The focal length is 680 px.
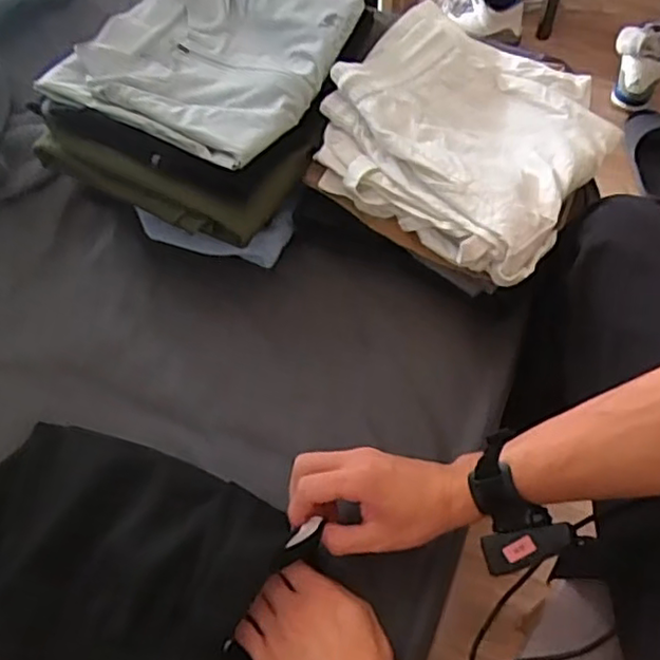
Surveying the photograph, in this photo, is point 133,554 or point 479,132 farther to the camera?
point 479,132

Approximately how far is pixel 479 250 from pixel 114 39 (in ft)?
1.47

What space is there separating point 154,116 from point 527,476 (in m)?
0.47

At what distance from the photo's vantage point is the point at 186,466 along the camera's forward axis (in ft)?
1.91

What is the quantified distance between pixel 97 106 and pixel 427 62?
34.6 centimetres

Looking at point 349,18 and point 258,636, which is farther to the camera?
point 349,18

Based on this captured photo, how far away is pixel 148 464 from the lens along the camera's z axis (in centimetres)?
58.2

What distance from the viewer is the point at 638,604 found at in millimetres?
492

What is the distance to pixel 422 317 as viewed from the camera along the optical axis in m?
0.71

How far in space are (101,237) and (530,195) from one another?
45.3 centimetres

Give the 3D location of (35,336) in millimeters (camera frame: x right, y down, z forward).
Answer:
(-295, 7, 708)

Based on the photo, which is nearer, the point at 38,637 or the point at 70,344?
the point at 38,637

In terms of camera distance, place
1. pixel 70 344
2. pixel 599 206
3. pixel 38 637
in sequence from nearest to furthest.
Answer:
pixel 38 637, pixel 599 206, pixel 70 344

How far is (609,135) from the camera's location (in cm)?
72.4

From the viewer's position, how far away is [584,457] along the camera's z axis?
18.10 inches

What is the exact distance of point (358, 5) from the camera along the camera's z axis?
2.384 feet

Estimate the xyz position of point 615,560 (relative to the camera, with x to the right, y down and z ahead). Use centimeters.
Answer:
(23.1, 18.6, 53.1)

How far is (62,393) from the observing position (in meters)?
0.66

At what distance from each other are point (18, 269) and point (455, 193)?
1.502 ft

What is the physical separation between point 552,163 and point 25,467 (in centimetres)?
57.4

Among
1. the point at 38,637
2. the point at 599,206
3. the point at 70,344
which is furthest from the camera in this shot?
the point at 70,344

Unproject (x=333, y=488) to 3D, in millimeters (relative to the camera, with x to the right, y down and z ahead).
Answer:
(3, 120, 514)

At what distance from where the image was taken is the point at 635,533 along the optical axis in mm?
529
